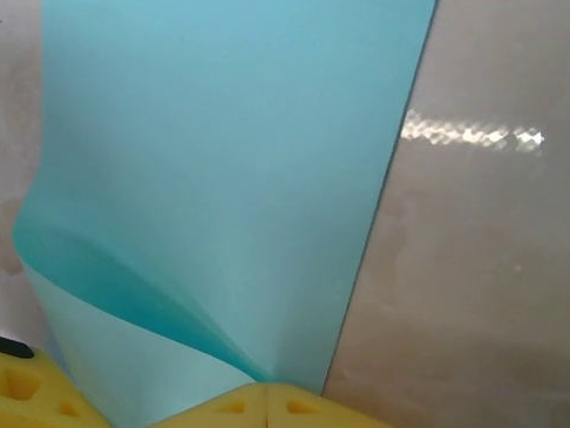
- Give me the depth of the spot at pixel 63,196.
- 123 mm, roughly.
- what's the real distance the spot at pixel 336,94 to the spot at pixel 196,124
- They're about 31 mm apart.
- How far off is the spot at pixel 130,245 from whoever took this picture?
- Somewhere near 112 mm.
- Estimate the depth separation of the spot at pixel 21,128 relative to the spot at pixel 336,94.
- By about 52 mm.
